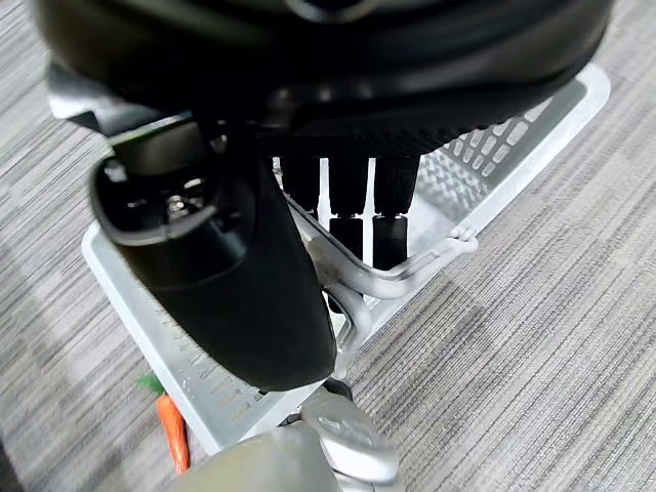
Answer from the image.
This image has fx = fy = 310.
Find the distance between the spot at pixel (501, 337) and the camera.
54.5 centimetres.
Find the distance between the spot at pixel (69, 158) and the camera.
82.5 centimetres.
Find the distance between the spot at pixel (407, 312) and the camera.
58.3 centimetres.
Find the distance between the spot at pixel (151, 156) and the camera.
5.4 centimetres.
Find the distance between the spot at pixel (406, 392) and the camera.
54.4 centimetres.
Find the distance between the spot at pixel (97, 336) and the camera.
66.4 centimetres.
